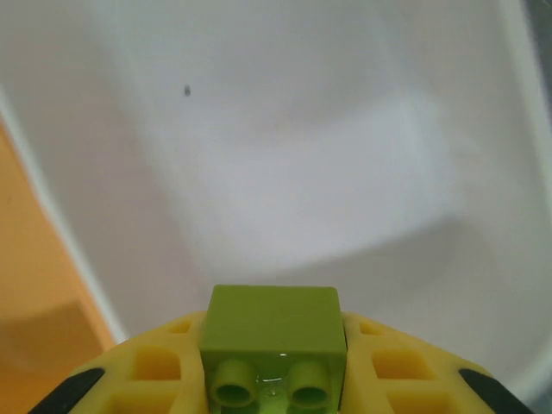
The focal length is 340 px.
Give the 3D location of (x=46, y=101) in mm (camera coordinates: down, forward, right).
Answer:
(-40, 131, -92)

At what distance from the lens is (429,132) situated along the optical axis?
15.6 centimetres

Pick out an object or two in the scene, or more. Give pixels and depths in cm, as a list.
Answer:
- lime green lego (272, 332): 6.9 cm

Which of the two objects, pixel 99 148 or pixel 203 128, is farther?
pixel 203 128

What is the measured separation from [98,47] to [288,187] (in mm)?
116

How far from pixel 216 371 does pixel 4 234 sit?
21.6 cm

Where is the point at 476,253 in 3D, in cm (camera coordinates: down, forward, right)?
(2.4, 16.5, 9.7)

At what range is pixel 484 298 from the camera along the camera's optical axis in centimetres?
17.1

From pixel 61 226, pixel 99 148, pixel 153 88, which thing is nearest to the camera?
pixel 61 226

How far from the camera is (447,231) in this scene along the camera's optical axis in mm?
164

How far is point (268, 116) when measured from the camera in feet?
0.55

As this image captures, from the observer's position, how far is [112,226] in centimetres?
14.2

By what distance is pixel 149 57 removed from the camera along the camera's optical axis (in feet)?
0.55

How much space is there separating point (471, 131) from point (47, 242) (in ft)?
0.79

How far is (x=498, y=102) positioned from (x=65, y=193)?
0.19 m

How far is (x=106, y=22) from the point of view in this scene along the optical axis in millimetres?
164

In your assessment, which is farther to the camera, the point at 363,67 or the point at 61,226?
the point at 363,67

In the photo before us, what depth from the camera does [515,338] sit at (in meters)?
0.17
